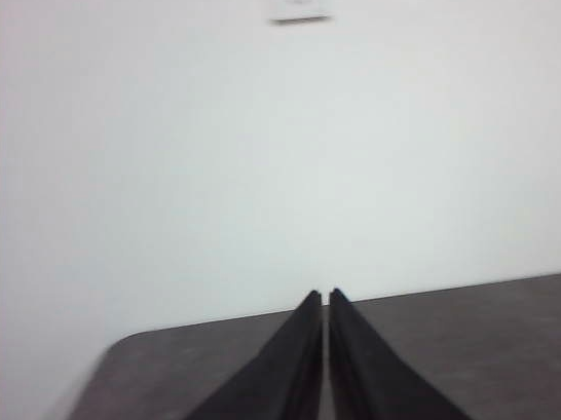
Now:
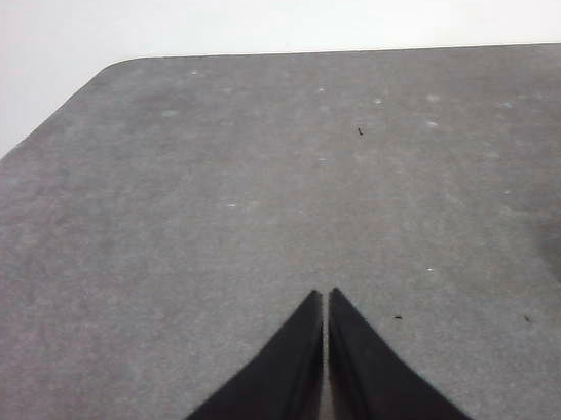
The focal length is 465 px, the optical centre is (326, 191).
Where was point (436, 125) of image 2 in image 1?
hidden
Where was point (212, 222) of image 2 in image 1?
out of view
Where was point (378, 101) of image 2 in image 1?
hidden
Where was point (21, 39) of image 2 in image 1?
[14, 334]
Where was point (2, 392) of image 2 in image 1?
out of view
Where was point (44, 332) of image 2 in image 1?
out of view
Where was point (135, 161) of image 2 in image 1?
out of view
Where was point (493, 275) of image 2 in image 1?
out of view
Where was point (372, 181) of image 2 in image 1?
out of view
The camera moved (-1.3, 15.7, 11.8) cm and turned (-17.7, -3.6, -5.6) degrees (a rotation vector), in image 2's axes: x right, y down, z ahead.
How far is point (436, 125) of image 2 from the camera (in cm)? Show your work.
Match in image 1: hidden, so can't triangulate
Estimated depth ~ 47.9 cm
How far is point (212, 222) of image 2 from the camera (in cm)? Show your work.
Match in image 1: out of view, so can't triangulate
Estimated depth ~ 34.9 cm
